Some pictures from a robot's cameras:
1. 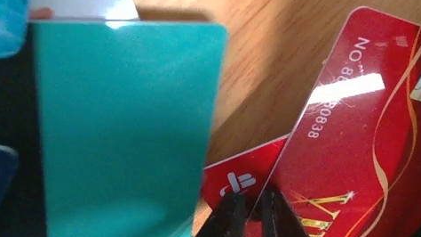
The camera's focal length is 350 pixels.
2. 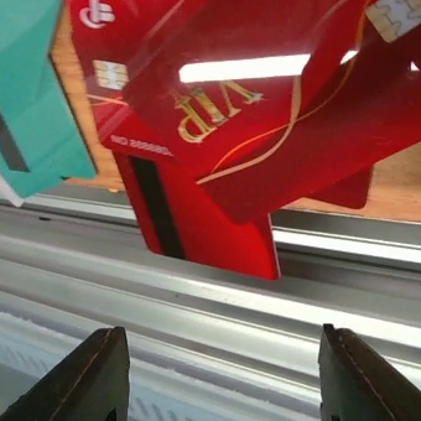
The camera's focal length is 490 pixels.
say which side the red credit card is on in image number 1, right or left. Right.
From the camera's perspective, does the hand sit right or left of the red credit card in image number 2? Left.
